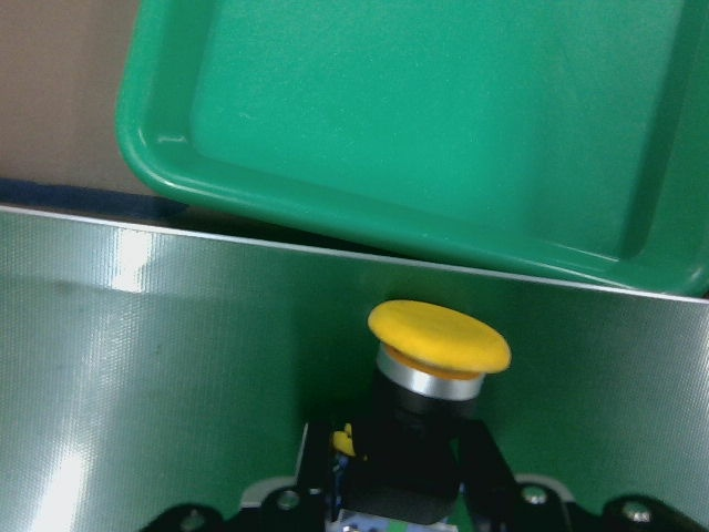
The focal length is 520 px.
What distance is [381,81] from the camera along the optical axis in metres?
0.225

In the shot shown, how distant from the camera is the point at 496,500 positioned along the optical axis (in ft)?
0.378

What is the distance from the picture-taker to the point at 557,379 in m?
0.173

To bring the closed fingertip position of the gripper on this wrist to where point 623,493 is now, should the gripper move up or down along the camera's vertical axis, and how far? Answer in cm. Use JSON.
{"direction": "down", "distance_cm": 2.1}

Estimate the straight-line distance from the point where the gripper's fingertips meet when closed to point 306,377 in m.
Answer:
0.036

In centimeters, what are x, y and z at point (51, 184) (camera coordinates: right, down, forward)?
(-12.8, -3.4, 21.5)

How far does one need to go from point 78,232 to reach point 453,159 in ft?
0.497

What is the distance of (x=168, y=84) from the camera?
0.201 meters

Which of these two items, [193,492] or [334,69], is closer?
[193,492]

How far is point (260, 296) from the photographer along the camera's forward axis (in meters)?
0.162

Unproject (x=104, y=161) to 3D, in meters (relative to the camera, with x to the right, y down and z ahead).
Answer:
(-0.108, -0.045, 0.219)

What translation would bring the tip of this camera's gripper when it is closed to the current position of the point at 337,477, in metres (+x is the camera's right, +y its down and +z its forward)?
(-0.017, -0.001, -0.023)

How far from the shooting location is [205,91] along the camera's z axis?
0.219 meters

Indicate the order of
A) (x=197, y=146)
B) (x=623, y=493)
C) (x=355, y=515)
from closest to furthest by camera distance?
(x=355, y=515) < (x=623, y=493) < (x=197, y=146)

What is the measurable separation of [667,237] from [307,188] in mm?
156

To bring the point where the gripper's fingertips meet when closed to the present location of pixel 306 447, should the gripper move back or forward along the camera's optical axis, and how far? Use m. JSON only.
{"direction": "back", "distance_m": 0.020}

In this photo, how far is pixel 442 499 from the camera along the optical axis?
0.417ft

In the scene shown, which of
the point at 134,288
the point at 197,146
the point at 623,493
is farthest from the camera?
the point at 197,146

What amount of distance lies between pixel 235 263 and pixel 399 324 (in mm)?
54

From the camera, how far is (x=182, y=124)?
0.703ft

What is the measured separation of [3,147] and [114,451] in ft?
0.462

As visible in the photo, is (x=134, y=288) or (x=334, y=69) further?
(x=334, y=69)

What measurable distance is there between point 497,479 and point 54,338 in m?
0.133

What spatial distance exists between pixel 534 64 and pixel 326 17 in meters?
0.095

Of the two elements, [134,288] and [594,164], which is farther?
[594,164]

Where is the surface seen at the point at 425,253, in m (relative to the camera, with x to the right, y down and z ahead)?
(0.027, -0.005, 0.201)

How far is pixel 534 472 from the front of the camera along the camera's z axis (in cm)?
17.4
